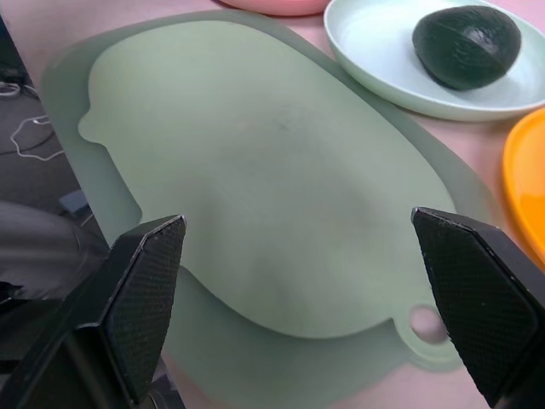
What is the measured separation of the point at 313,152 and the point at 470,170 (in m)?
0.10

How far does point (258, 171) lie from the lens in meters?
0.20

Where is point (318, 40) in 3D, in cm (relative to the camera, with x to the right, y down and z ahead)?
(4.5, -14.3, 29.5)

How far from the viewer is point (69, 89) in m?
0.24

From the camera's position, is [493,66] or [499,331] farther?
[493,66]

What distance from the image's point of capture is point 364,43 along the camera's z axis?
0.29 meters

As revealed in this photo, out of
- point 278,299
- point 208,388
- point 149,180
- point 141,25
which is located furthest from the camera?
point 141,25

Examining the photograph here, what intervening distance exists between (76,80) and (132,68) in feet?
0.13

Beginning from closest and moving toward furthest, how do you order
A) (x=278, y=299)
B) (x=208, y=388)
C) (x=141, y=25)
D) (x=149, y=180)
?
(x=208, y=388) < (x=278, y=299) < (x=149, y=180) < (x=141, y=25)

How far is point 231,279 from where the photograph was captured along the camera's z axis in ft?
0.53

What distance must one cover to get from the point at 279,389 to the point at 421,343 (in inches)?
2.64

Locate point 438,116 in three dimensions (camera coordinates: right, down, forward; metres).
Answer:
(0.123, -0.062, 0.240)

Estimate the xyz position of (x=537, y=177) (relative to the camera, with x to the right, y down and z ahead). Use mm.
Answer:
(167, -15, 205)

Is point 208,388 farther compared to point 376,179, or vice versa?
point 376,179

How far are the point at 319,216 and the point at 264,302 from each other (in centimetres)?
5.9

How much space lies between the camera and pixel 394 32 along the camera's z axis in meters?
0.30

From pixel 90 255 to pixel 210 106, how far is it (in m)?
0.32

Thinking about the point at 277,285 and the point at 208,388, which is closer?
the point at 208,388

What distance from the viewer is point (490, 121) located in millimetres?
238

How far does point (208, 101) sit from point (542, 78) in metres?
0.25

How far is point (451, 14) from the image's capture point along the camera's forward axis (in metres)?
0.25

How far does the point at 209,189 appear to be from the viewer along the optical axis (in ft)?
0.63

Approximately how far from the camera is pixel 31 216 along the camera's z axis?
1.342ft
